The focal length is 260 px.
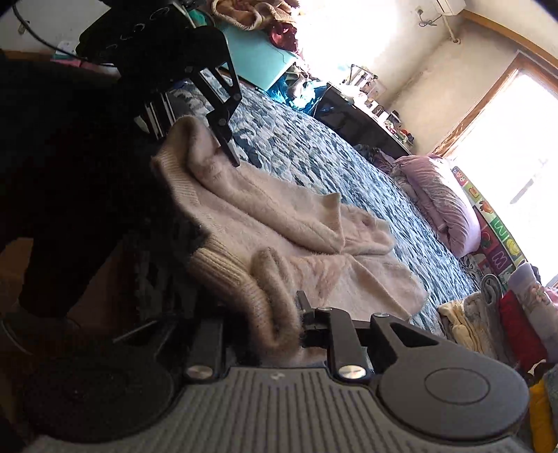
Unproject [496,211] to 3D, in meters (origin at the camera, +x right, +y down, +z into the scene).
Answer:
(1.596, -0.179, 1.374)

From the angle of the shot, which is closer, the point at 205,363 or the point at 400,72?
the point at 205,363

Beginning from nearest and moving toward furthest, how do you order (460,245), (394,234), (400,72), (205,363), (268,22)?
(205,363)
(394,234)
(268,22)
(460,245)
(400,72)

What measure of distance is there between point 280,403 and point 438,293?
694 mm

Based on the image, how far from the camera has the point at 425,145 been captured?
6.067 ft

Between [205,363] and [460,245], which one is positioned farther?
[460,245]

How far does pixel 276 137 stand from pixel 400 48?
210.3 centimetres

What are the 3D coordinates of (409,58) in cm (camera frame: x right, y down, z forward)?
(124.1, -164.9, 175.4)

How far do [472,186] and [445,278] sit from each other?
4.012ft

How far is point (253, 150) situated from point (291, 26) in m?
1.10

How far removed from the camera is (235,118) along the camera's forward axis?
1.640ft

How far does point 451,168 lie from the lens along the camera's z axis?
1.62 m

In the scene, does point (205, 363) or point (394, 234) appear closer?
point (205, 363)

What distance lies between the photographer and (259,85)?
1298 millimetres

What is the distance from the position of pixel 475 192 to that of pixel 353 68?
51.66 inches

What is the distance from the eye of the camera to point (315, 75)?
134.9cm

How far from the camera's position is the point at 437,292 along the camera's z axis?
0.57 metres

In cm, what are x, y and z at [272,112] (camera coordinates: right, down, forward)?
(-0.8, -36.0, 69.9)

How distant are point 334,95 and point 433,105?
43.41 inches

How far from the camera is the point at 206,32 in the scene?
0.16m

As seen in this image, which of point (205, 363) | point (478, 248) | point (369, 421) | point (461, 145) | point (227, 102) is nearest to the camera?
point (369, 421)

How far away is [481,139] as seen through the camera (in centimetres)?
149.2

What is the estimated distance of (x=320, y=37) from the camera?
1396 mm
